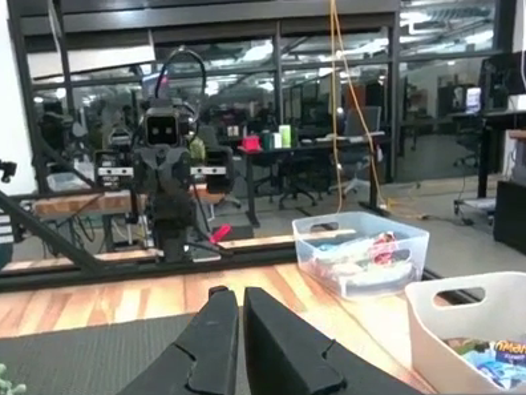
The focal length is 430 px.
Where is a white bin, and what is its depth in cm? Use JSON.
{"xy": [348, 248], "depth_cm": 68.5}
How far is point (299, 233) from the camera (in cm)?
77.4
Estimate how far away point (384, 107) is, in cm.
508.5
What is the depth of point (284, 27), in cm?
488.1
